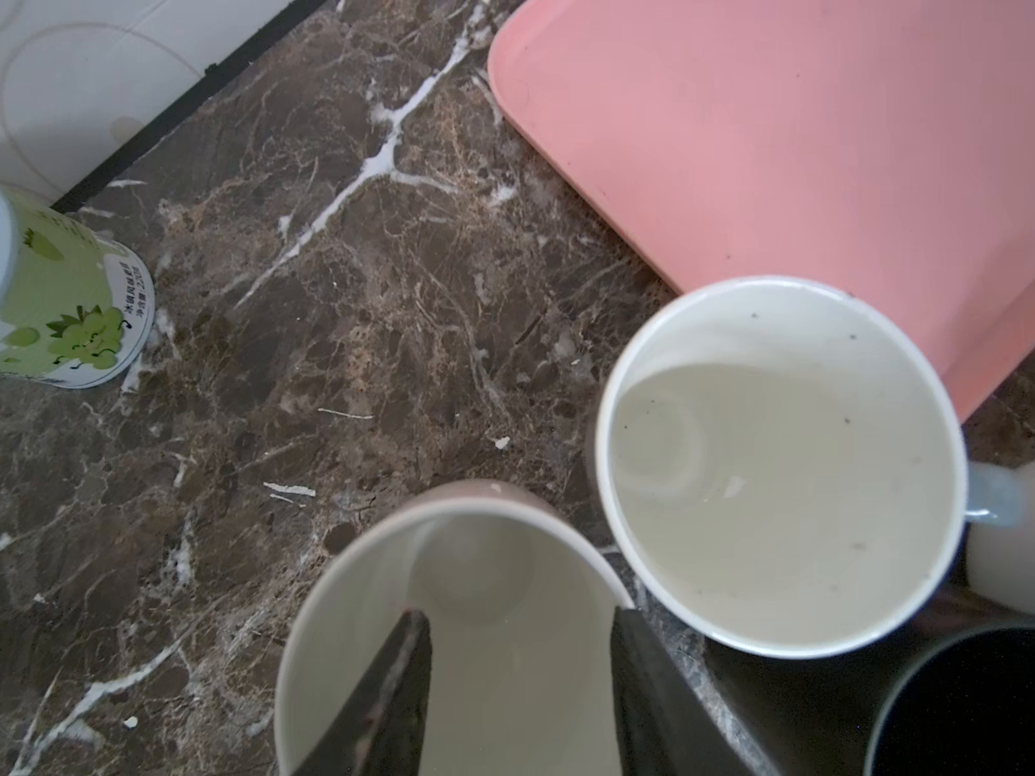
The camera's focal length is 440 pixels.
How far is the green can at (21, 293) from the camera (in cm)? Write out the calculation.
Real size ~ 7.0 cm
Edges: (8, 375), (37, 201)
Size in pixels = sqrt((37 - 8)**2 + (375 - 201)**2) = 176 px
Distance from the camera = focal length * real size / size in pixels = 440 * 7.0 / 176 = 17.5 cm
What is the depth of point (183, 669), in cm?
20.0
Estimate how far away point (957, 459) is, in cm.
9.6
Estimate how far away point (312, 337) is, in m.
0.217
